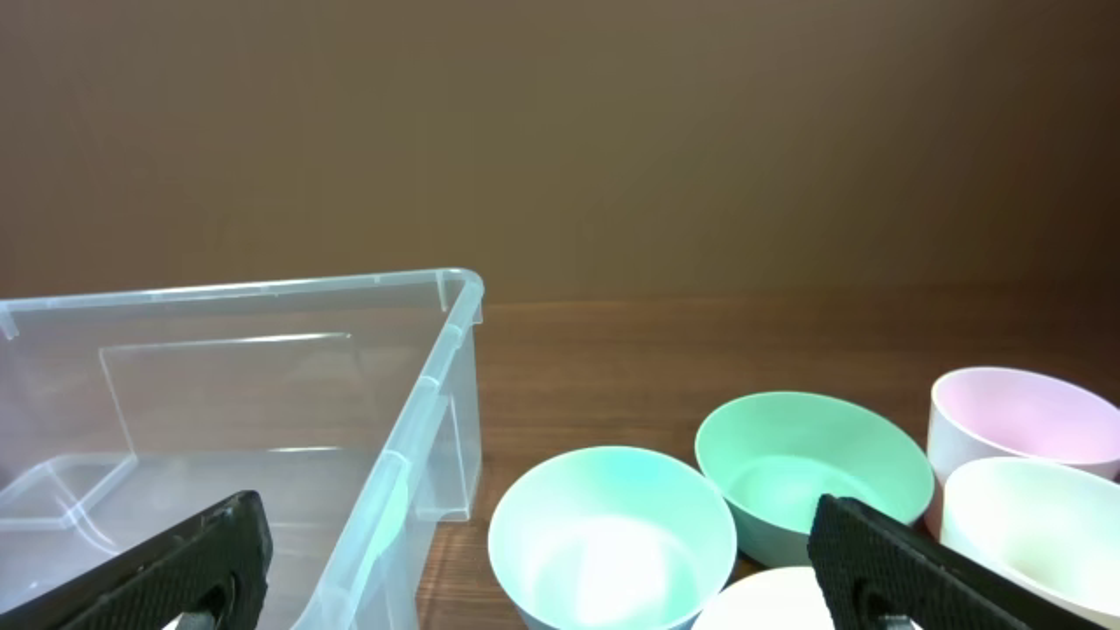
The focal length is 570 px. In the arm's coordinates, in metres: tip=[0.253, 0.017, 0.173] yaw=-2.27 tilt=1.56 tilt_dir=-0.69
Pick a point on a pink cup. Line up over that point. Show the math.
Pink cup: pixel (1008, 412)
Spot straight below the gripper: below the image
Offset right in the image ≈ 0.233 m
Offset up in the image ≈ 0.184 m
Image right, in the arm's axes = (cos(yaw), sin(yaw)) = (cos(-2.27), sin(-2.27)) = (-0.644, -0.765)
Image up, in the arm's axes = (-sin(yaw), cos(yaw)) = (0.765, -0.644)
Move = offset right × image right + offset up × image up = 0.233 × (-0.644, -0.765) + 0.184 × (0.765, -0.644) = (-0.009, -0.297) m
Goal = tip + move = (0.253, 0.017) + (-0.009, -0.297) = (0.244, -0.280) m
Distance to move = √((-0.009)² + (-0.297)²) = 0.297 m
Lined up before the move (within 0.02 m)? 0.297 ≥ 0.02, so no
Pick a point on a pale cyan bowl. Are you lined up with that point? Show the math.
Pale cyan bowl: pixel (613, 527)
Spot straight below the gripper: below the image
Offset right in the image ≈ 0.016 m
Offset up in the image ≈ 0.173 m
Image right, in the arm's axes = (cos(yaw), sin(yaw)) = (cos(-2.27), sin(-2.27)) = (-0.644, -0.765)
Image up, in the arm's axes = (-sin(yaw), cos(yaw)) = (0.765, -0.644)
Move = offset right × image right + offset up × image up = 0.016 × (-0.644, -0.765) + 0.173 × (0.765, -0.644) = (0.122, -0.124) m
Goal = tip + move = (0.253, 0.017) + (0.122, -0.124) = (0.375, -0.107) m
Distance to move = √(0.122² + (-0.124)²) = 0.174 m
Lined up (within 0.02 m)? 0.174 ≥ 0.02, so no
